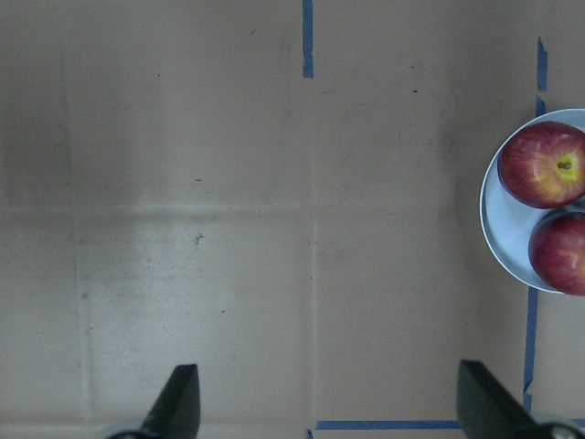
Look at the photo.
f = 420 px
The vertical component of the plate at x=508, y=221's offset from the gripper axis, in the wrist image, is 2.9cm up.
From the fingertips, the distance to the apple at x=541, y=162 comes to 30.0cm.
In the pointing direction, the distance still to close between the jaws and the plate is 27.1cm.
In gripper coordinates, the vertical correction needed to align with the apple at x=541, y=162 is 8.6cm up.
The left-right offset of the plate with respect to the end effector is 20.1cm to the right.
